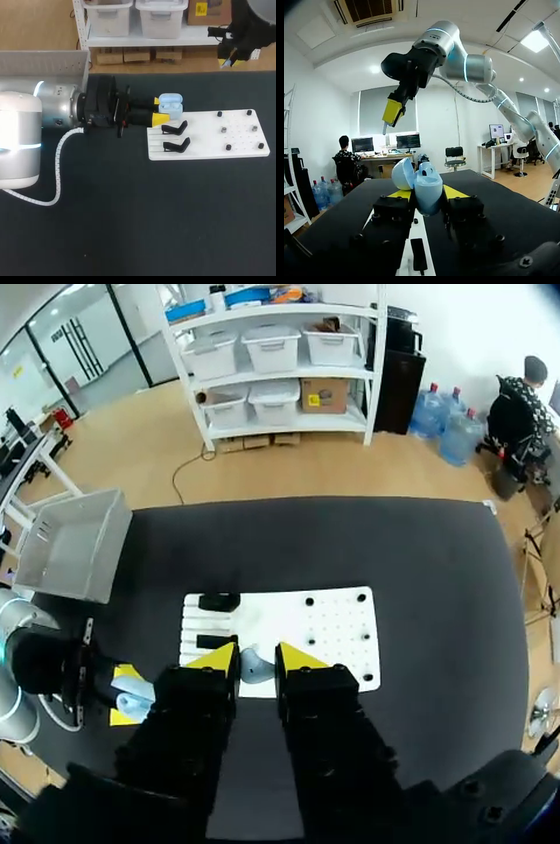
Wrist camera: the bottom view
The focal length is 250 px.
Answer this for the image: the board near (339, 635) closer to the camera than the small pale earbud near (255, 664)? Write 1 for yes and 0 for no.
0
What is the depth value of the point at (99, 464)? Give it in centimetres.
184.3cm, roughly.
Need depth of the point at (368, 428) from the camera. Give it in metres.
Somewhere near 1.445m.
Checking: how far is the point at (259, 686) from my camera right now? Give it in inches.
Close to 12.5in.
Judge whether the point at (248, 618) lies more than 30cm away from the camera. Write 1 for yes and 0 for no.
1
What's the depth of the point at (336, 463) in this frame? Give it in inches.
The depth is 59.0in.
